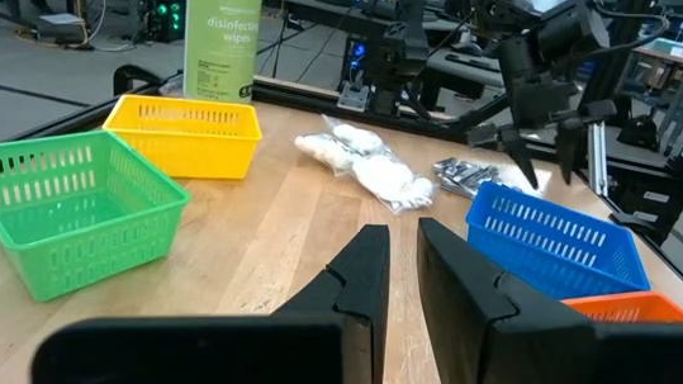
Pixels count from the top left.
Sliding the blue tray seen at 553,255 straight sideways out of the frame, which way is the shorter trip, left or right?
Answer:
right
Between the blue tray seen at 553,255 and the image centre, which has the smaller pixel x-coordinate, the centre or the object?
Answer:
the centre
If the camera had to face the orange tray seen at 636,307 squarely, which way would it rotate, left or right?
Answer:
right
